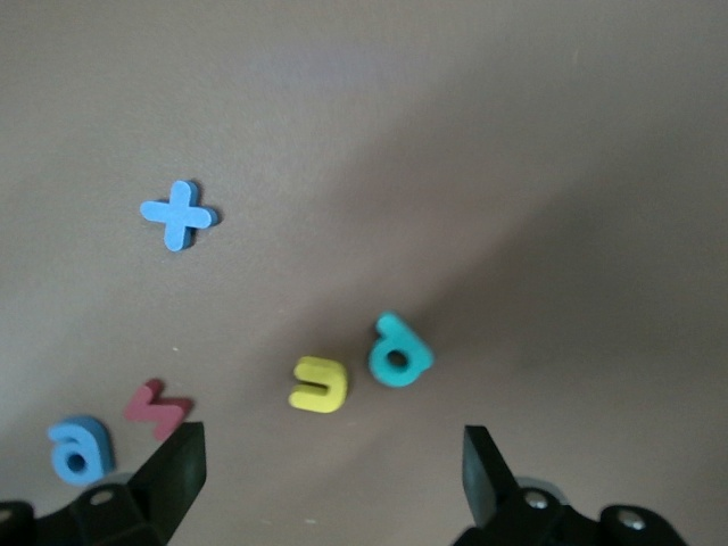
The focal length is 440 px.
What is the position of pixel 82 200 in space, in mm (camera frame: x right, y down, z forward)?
(-126, -33, 193)

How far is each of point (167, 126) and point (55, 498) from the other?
19.8cm

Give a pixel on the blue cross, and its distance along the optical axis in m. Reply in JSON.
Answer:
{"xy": [178, 215], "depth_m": 0.185}

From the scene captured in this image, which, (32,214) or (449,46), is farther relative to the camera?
(32,214)

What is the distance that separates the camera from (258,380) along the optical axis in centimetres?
20.8

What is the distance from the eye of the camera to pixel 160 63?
0.18 m

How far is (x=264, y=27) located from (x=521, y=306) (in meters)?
0.16

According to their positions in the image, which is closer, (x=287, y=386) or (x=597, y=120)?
(x=597, y=120)

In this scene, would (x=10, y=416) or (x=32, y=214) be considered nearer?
(x=32, y=214)

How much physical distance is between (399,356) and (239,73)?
14.0cm

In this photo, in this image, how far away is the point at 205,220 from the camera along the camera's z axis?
0.18 m

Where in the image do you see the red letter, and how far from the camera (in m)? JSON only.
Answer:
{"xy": [157, 407], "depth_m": 0.204}

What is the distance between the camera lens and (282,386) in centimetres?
20.9

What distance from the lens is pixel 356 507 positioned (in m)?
0.22

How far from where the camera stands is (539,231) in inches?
7.47

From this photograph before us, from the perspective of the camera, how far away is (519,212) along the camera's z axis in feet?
0.62

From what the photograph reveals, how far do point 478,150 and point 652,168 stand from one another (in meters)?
0.07

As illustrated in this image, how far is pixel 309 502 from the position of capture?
0.728 ft

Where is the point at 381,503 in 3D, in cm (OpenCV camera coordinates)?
(0.7, 11.5, 22.1)
